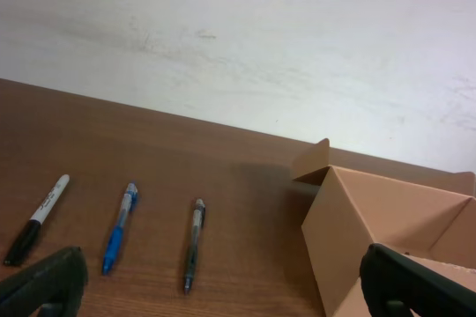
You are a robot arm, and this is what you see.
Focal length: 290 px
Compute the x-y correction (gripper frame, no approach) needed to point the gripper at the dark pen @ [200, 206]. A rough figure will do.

3 cm to the left / 15 cm down

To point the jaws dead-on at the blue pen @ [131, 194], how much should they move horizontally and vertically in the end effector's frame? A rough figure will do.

12 cm to the left / 13 cm down

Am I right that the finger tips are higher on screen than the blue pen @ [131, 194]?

No

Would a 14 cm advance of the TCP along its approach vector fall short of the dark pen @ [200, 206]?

Yes

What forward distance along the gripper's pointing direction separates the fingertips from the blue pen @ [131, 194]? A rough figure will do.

23 cm

